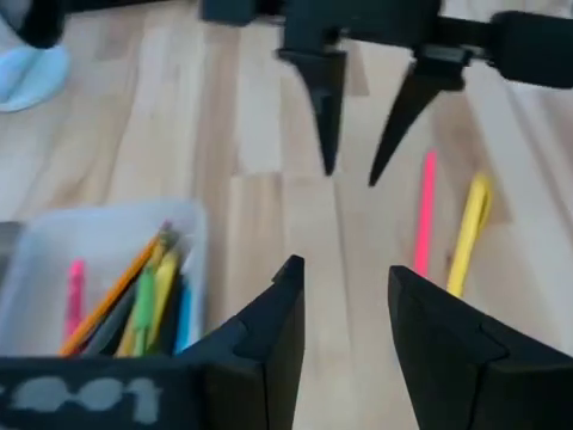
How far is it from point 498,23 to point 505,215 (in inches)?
6.42

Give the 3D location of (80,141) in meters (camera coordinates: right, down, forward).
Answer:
(-0.202, -0.072, 0.396)

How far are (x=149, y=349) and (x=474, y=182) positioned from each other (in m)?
0.27

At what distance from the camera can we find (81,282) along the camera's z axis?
29.5 cm

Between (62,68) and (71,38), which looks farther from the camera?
(71,38)

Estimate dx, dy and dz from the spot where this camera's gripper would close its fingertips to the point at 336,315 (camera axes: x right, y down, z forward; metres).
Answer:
(0.016, 0.050, 0.158)

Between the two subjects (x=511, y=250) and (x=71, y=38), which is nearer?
(x=511, y=250)

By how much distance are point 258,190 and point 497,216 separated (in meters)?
0.19

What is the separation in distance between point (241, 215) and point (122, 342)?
0.411 ft

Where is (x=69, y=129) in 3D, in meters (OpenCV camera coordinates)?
(-0.219, -0.086, 0.408)

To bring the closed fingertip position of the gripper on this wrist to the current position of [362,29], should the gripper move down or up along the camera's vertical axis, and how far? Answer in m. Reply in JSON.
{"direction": "up", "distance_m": 0.111}

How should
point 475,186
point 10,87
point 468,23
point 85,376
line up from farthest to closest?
1. point 10,87
2. point 475,186
3. point 468,23
4. point 85,376

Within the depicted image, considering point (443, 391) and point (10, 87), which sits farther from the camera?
point (10, 87)

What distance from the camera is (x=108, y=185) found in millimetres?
360

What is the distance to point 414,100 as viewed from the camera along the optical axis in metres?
0.19

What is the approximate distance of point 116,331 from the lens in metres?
0.26

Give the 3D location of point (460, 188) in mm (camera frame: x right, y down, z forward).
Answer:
(141, -22, 304)

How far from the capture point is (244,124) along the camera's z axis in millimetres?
376

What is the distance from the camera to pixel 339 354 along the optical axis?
0.25 metres

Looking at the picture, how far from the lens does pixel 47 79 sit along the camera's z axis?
1.460 feet

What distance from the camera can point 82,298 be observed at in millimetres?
296

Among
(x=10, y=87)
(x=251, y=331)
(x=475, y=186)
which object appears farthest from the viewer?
(x=10, y=87)

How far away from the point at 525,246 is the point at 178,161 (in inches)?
11.74

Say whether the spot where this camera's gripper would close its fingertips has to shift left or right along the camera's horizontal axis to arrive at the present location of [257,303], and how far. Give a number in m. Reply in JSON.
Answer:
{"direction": "left", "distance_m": 0.024}

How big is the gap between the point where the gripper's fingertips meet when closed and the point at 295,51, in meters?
0.14

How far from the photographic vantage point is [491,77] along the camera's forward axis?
0.36m

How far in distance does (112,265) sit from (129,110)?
180 mm
